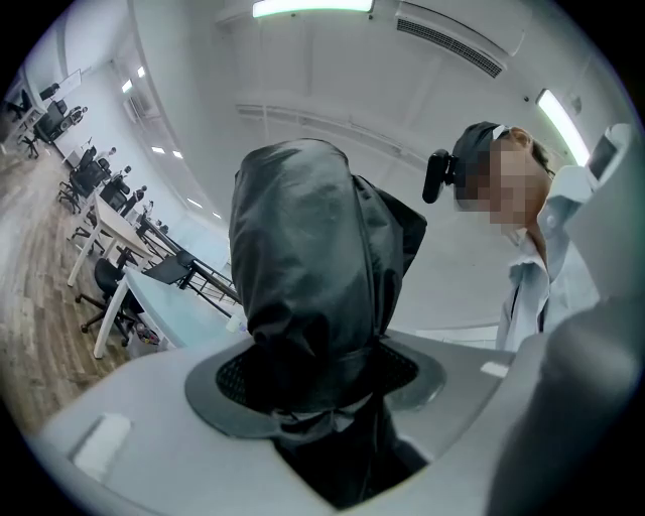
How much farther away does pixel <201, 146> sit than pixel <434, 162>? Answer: Approx. 1.84 metres
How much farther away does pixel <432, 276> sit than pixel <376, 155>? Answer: Approx. 1.79 metres
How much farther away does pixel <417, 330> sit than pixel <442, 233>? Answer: Approx. 1.31 metres
